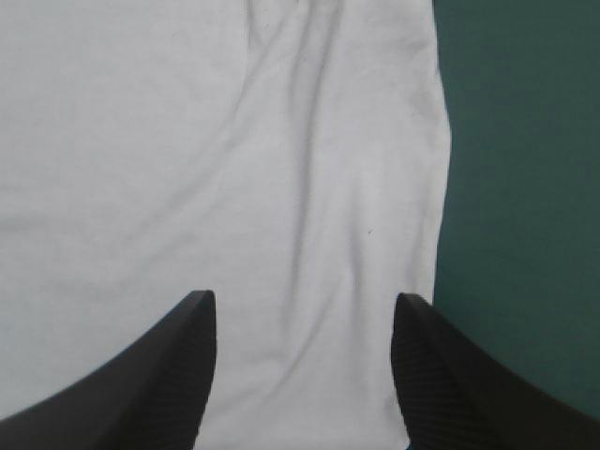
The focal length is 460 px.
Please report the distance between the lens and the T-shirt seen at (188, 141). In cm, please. Around 31.6cm.
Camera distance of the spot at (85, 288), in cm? Estimated at 31.9cm.
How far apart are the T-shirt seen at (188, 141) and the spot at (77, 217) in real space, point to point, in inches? Somewhere around 3.8in.
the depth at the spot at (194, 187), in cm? I'd estimate 31.1cm.
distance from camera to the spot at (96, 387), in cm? Roughly 7.5cm from the viewpoint.
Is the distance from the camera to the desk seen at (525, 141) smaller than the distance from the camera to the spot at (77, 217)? yes
